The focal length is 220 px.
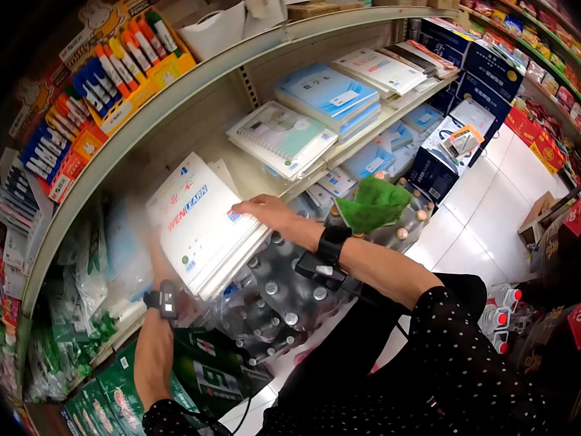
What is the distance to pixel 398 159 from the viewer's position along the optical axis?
2.820 feet

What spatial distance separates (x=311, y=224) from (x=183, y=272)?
23.8 centimetres

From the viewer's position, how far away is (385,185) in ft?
1.502

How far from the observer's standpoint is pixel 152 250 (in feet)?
1.300

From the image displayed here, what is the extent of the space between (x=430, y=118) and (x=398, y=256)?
100.6cm

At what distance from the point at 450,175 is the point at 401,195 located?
34.5 cm

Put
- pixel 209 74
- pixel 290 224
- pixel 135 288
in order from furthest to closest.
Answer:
pixel 135 288 → pixel 290 224 → pixel 209 74

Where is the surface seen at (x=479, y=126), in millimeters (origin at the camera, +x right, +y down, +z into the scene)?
(805, -401, 645)

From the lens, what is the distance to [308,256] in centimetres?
31.2

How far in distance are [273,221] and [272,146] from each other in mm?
246

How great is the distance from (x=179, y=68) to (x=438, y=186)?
0.822 m

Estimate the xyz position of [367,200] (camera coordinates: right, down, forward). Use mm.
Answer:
(168, -40, 469)

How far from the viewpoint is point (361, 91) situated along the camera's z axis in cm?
51.8

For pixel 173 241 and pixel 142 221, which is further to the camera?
pixel 142 221

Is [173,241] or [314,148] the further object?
[314,148]

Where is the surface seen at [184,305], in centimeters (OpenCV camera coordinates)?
(-37.8, 30.6, 68.4)

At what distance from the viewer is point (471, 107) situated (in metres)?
0.682

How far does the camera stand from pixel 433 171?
2.128 feet

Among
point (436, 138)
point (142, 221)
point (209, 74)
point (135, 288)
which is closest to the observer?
point (209, 74)

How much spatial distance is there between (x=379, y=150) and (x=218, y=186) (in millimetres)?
680

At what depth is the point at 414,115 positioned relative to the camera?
2.944 feet

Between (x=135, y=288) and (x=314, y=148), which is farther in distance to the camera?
(x=314, y=148)

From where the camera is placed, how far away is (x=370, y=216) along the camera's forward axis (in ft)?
1.463
